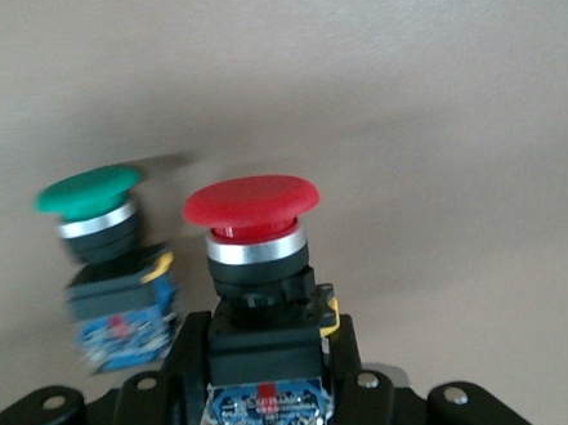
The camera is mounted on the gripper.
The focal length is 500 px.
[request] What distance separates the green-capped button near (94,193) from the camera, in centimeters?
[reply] Around 18.8 cm
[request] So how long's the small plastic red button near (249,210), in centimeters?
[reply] Around 3.7 cm
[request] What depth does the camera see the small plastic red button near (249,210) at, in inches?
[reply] Around 5.3 in
